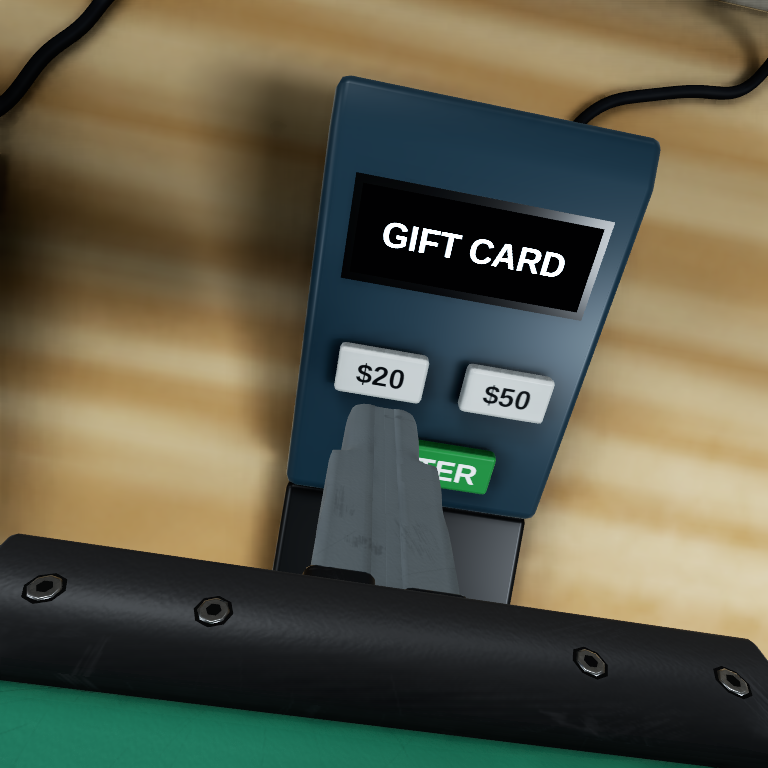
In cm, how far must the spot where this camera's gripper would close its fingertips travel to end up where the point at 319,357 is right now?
6.2

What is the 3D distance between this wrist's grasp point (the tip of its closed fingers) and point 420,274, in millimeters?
69

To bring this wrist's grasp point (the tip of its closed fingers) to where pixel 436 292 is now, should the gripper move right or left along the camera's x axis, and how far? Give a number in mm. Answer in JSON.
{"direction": "right", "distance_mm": 22}

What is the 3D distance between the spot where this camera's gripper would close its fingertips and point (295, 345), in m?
0.116

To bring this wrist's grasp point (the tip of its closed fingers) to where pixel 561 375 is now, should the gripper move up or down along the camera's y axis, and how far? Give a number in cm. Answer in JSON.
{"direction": "up", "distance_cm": 1.9}

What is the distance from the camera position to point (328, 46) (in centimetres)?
26.0

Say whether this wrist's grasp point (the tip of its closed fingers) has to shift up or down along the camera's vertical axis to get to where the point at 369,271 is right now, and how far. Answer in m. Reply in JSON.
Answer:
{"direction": "up", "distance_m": 0.059}

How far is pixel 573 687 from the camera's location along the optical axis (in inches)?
2.62

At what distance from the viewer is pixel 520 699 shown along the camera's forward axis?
0.063 m

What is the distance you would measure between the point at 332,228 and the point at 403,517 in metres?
0.121

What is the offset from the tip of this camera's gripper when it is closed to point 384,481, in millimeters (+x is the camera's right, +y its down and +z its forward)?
(2, 7, -41)

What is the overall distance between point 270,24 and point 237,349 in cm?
16.1

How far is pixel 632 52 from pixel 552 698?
1.027ft

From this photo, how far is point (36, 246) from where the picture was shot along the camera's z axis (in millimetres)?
256

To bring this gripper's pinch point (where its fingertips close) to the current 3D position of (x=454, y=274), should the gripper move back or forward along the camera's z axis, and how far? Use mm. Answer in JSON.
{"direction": "forward", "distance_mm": 35}

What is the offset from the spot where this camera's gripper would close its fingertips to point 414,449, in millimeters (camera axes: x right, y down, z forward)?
(10, 2, -24)

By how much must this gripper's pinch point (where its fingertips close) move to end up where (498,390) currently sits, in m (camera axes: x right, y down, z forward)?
(0.048, -0.013, 0.046)

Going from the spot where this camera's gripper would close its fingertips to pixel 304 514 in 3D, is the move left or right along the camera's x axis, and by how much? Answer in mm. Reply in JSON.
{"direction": "left", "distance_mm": 36}

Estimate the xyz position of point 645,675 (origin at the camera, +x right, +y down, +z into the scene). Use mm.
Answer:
(35, 39, 70)

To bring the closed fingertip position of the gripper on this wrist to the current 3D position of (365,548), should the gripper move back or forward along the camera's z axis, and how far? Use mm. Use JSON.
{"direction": "back", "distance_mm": 64}
